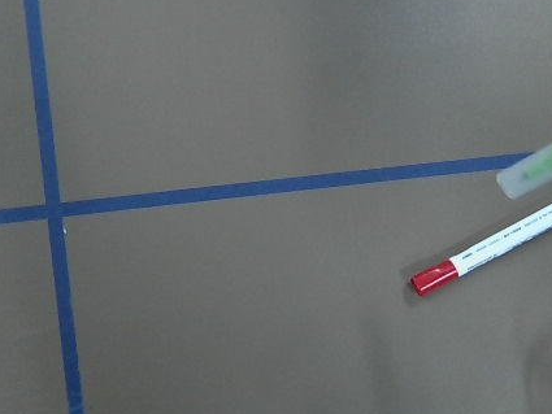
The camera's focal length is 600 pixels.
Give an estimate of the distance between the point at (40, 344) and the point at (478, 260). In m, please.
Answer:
0.311 meters
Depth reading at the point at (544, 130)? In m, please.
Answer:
0.439 meters
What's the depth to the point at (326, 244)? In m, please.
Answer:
0.431 meters
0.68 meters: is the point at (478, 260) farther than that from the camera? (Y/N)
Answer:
N
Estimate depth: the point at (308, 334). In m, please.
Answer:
0.426 meters
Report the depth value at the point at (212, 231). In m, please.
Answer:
0.430 meters
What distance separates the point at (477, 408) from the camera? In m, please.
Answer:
0.424 meters
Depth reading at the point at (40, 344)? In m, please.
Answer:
0.423 meters
